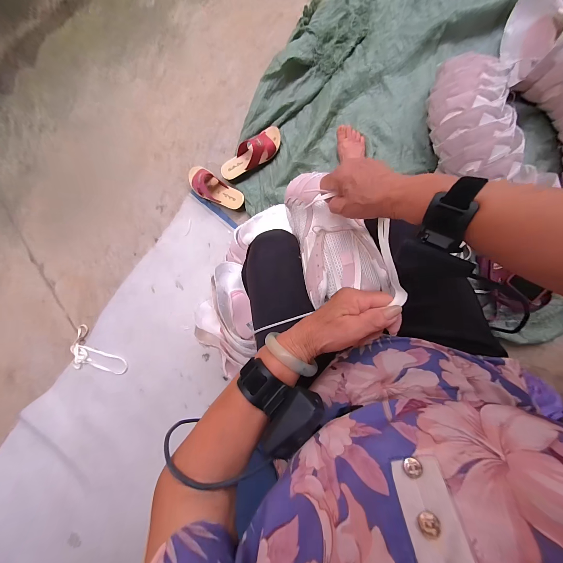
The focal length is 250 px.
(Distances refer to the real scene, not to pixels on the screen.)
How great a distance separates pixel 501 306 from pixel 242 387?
76.0cm

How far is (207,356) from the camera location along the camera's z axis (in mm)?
818

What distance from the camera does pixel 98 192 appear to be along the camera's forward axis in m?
0.938

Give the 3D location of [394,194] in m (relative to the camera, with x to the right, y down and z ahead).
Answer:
(0.116, -0.089, 0.253)

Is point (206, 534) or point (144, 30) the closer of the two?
point (206, 534)

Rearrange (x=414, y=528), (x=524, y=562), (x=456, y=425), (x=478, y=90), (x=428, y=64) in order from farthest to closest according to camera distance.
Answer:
(x=428, y=64), (x=478, y=90), (x=456, y=425), (x=414, y=528), (x=524, y=562)

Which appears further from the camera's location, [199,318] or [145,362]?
[145,362]

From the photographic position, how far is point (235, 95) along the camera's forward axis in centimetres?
85.2

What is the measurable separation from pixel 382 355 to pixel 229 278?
42.0 centimetres

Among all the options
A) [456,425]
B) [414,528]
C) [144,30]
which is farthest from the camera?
[144,30]

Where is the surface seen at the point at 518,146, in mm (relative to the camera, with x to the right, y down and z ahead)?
(566, -321, 591)

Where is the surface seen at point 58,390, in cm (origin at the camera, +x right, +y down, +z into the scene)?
(-79.7, 39.1, 88.7)

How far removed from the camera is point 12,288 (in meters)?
0.942

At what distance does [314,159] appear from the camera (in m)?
0.779

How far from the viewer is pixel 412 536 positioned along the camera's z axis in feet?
0.512

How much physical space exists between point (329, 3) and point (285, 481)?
1196 millimetres

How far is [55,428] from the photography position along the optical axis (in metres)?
0.905

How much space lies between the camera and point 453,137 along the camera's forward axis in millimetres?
622

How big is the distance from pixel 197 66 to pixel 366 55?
57.6cm

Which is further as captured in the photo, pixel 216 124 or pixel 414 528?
pixel 216 124

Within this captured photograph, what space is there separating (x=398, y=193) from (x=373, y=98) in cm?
72.7

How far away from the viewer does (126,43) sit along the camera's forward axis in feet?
3.115

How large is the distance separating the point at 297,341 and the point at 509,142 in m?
0.705
